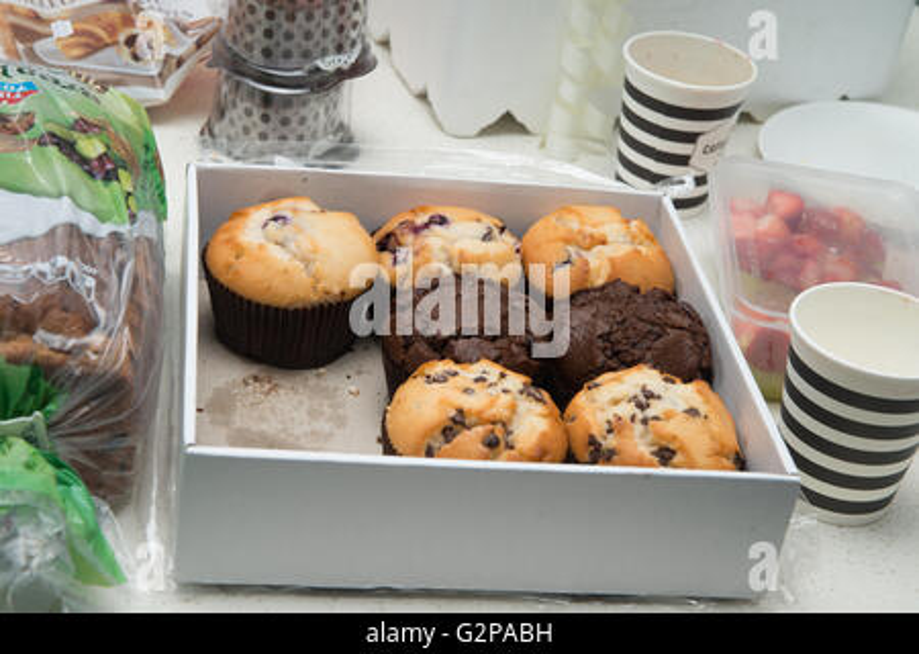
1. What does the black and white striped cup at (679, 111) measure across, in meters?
0.070 m
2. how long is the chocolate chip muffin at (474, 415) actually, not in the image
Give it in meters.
0.085 m
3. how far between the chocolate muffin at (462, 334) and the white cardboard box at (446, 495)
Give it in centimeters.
14.0 cm
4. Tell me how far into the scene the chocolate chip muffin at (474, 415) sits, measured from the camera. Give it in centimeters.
87.9 cm
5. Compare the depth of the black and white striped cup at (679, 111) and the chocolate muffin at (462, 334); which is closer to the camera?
the chocolate muffin
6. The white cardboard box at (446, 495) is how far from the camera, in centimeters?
82.4 cm
